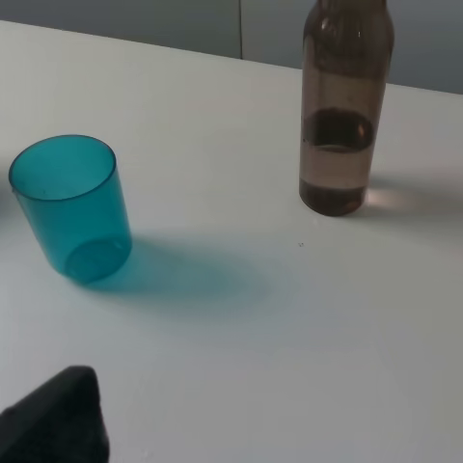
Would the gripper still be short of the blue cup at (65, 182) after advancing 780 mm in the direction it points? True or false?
False

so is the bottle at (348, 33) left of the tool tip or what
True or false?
False

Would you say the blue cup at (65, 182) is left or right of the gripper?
Left, no doubt.

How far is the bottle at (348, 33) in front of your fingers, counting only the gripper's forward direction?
The bottle at (348, 33): 31.3 cm.

